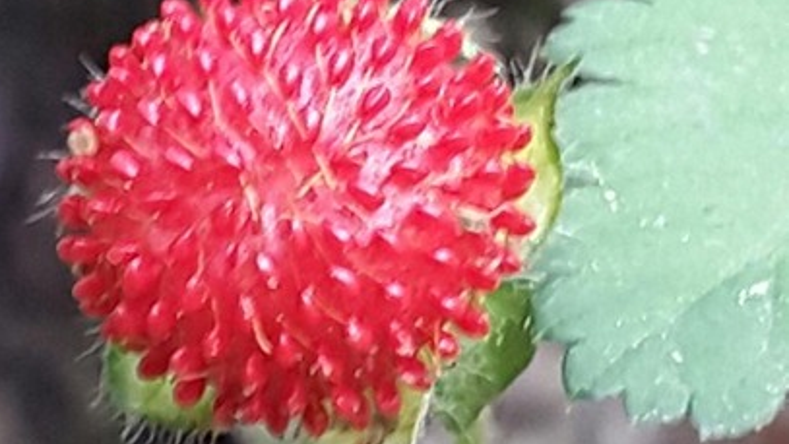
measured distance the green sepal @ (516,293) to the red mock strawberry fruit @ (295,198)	6 millimeters
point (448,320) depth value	61 millimeters
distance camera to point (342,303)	61 millimeters
